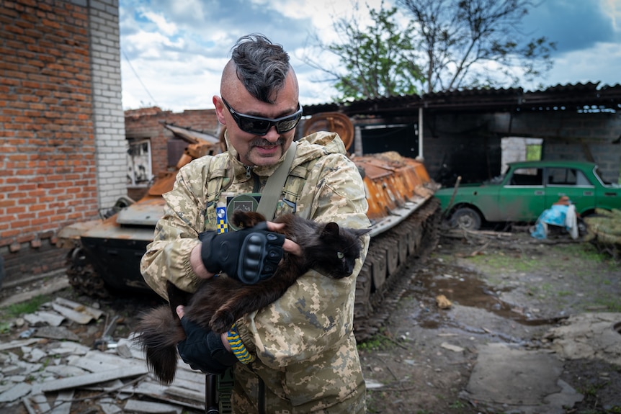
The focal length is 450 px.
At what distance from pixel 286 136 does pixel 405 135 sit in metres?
12.8

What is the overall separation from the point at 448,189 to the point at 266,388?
9.82m

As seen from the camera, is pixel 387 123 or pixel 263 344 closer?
pixel 263 344

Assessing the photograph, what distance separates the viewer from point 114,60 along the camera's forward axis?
24.4 ft

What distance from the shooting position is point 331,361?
1.64 meters

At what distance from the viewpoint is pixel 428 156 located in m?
13.5

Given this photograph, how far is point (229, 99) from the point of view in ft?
4.99

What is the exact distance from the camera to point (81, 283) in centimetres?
575

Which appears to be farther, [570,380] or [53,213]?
[53,213]

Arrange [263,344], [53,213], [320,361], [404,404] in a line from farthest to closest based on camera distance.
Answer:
[53,213] → [404,404] → [320,361] → [263,344]

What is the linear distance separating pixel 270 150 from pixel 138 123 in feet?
44.5

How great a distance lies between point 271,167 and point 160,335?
723 mm

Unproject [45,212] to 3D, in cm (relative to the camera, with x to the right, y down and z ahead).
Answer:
(-381, 7, 654)

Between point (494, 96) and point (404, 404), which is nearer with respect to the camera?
point (404, 404)

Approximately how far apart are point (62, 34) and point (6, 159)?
2.02m

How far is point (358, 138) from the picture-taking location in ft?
47.1

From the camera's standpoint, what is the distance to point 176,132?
23.7ft

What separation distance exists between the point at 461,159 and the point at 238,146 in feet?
41.5

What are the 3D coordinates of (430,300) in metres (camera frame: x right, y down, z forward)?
(1.65, 1.29, 6.25)

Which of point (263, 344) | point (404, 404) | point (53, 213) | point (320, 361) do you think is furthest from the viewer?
point (53, 213)

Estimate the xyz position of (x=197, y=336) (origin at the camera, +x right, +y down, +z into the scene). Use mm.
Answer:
(-350, 402, 1410)

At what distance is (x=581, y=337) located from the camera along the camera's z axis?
14.7 feet

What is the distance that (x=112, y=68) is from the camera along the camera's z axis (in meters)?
7.40
